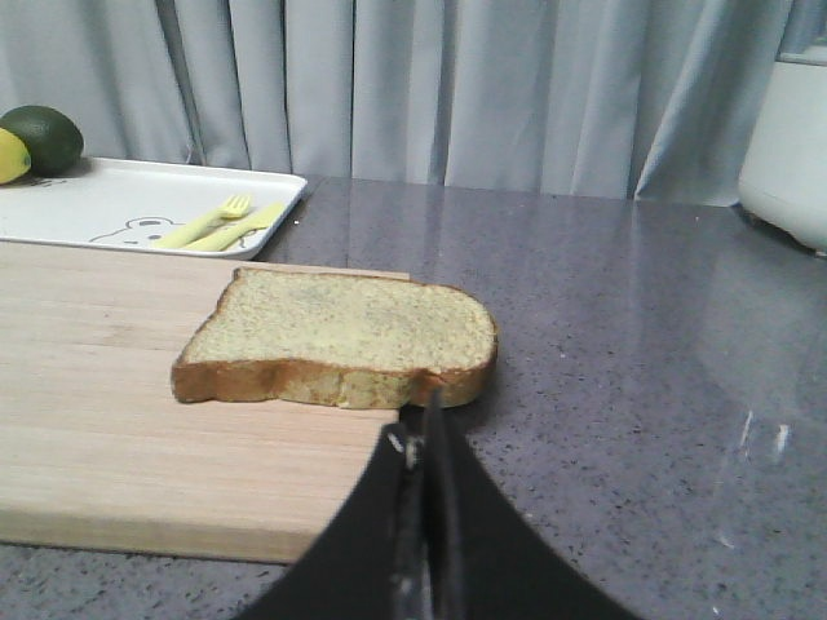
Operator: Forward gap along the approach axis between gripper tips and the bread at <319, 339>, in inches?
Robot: Around 6.7 inches to go.
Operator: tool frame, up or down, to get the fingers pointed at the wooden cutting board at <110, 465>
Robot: It's down.
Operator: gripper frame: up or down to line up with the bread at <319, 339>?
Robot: Go down.
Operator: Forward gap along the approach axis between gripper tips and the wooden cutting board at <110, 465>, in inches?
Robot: Around 3.8 inches to go.
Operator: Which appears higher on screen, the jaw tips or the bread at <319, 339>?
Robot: The bread at <319, 339> is higher in the picture.
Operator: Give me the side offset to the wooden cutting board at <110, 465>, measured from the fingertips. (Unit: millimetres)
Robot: Close to 111 millimetres left.
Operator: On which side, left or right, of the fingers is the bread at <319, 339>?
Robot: The bread at <319, 339>? left.
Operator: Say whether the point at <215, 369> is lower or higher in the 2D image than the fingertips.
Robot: In the 2D image, the point at <215, 369> appears higher than the fingertips.
